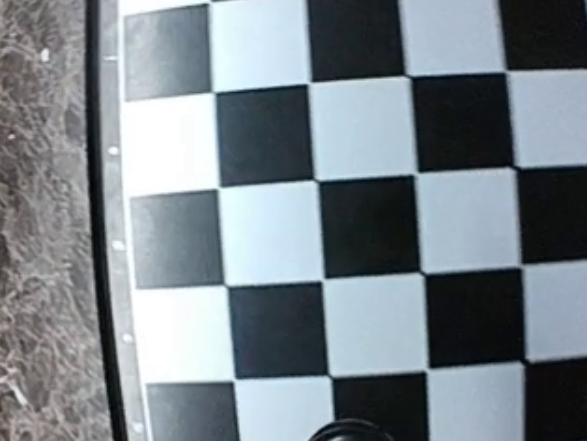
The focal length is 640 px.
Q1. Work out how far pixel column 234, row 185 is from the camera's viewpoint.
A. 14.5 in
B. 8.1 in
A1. B.

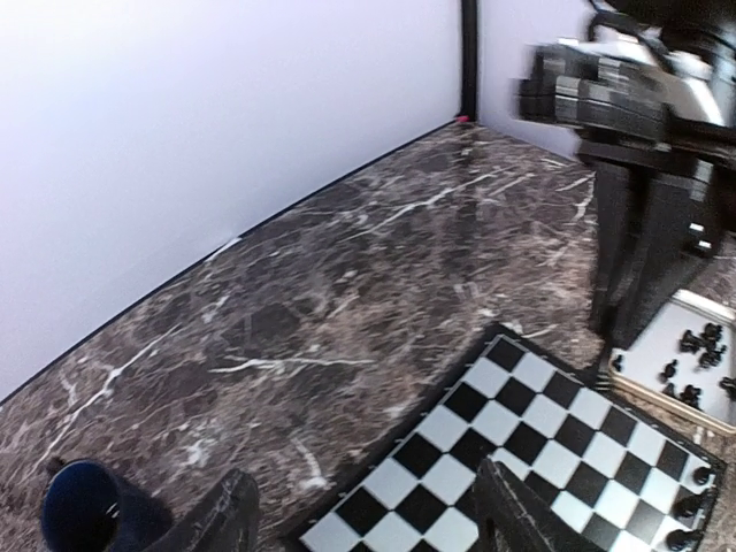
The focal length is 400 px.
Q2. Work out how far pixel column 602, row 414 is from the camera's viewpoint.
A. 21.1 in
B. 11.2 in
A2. B.

